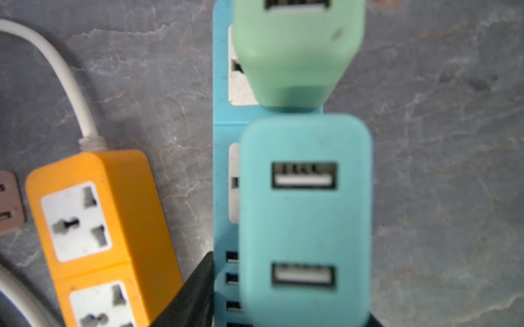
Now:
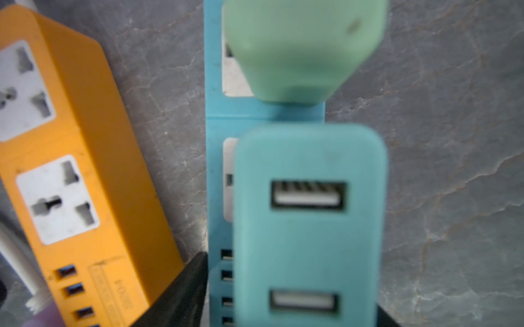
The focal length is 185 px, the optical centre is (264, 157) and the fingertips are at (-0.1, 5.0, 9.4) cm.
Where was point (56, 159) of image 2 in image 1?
[107, 283]
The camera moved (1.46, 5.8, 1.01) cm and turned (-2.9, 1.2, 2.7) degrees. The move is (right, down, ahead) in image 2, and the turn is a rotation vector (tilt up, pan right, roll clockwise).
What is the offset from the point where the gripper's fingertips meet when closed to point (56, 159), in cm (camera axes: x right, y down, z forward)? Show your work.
Match in image 1: (107, 283)
Lens distortion: small
Corrected for the turn = (107, 283) rotated by (2.9, -1.2, -2.7) degrees = (112, 279)
Disparity in y = 279 - 159 = 120 px
Pixels from centre = 279 - 157 = 122 px
Depth = (focal length * move down - pixels from centre * move ahead) / disparity = (185 * 5.8 - 122 * 1.01) / 120 = (1073 - 123.22) / 120 = 949.78 / 120 = 7.9 cm
Right of the camera = (x - centre x) * depth / focal length = (56 - 264) * 7.9 / 185 = -8.9 cm
Down from the camera = (y - centre y) * depth / focal length = (159 - 157) * 7.9 / 185 = 0.1 cm
Offset = (right, down, depth) - fingertips = (-8.9, 0.1, 7.9) - (-0.1, 5.0, 9.4) = (-8.8, -4.9, -1.5) cm
Would the fingertips close on that exact spot? no
